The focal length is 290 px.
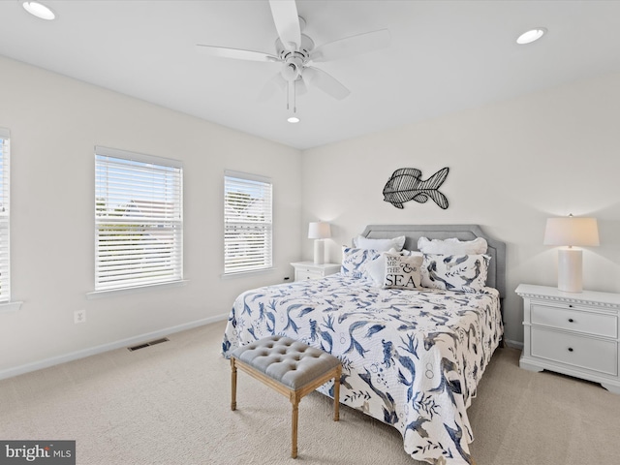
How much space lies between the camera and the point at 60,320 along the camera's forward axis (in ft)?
8.77

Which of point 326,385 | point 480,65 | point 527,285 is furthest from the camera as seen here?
point 527,285

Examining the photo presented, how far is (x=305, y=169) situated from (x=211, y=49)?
10.6 feet

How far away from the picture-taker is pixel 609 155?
2.61 meters

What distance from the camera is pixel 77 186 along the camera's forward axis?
9.00 ft

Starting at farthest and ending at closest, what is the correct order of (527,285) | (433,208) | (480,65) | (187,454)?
(433,208) > (527,285) > (480,65) > (187,454)

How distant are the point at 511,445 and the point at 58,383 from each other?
326 centimetres

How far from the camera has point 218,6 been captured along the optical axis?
1802 mm

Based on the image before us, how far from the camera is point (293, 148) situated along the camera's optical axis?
493 centimetres

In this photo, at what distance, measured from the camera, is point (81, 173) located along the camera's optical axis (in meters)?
2.77

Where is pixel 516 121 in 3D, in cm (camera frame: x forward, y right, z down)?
(304, 216, -116)

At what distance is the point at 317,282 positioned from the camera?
10.3 ft

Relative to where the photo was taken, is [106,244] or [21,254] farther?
[106,244]

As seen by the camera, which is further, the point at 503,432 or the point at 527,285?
the point at 527,285

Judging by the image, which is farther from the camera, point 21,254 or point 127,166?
point 127,166

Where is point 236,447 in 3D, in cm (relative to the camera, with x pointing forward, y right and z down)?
(169, -43, 125)

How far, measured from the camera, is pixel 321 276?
4.24m

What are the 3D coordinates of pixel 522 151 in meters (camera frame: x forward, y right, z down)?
(3.02, 2.21, -0.84)

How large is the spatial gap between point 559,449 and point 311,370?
4.87ft

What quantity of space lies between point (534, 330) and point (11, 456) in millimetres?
3807

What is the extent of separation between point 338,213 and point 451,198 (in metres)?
1.67

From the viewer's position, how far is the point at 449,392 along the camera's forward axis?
4.89 feet

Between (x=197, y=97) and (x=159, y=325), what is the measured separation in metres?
2.56
